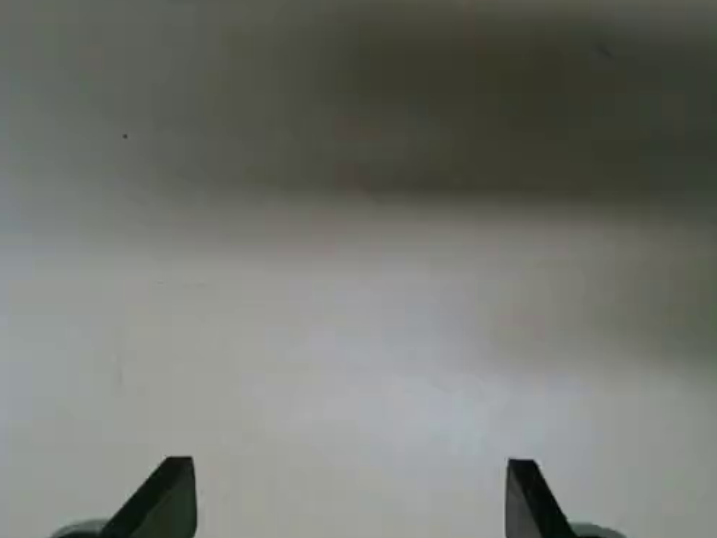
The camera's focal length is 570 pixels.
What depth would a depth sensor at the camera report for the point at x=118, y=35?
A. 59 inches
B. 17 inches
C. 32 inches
B.
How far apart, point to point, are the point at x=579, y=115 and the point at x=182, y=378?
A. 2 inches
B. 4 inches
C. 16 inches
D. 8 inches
C.
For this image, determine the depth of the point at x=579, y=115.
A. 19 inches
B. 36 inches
A.
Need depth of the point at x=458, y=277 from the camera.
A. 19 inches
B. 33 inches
A.
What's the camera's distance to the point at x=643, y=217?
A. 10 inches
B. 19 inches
B.
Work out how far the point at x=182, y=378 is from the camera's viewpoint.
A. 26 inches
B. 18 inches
B.
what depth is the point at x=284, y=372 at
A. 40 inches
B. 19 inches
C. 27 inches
B.
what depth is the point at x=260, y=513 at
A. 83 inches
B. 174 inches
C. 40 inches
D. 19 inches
D.
